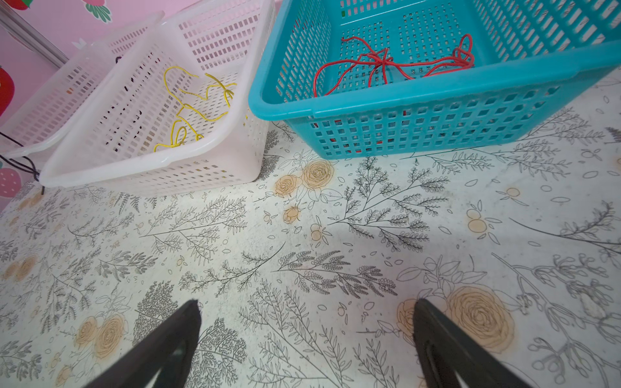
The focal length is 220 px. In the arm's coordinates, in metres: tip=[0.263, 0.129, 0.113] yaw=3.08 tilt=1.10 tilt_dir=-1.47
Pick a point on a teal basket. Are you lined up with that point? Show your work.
Teal basket: pixel (546, 46)
Where the gripper would land if it went straight down: (343, 329)
Offset right in the image ≈ 0.199 m
Offset up in the image ≈ 0.179 m
Image right, in the arm's axes = (cos(yaw), sin(yaw)) = (cos(3.08), sin(3.08)) = (-0.998, 0.062)
Image up, in the arm's axes = (-sin(yaw), cos(yaw)) = (-0.062, -0.998)
Move = offset right × image right + offset up × image up = 0.199 × (-0.998, 0.062) + 0.179 × (-0.062, -0.998) = (-0.210, -0.166) m
Target = tip + move = (0.263, 0.129) + (-0.210, -0.166) = (0.053, -0.037) m
Distance to move = √((-0.210)² + (-0.166)²) = 0.268 m
Lined up (within 0.02 m)? 0.268 ≥ 0.02, so no
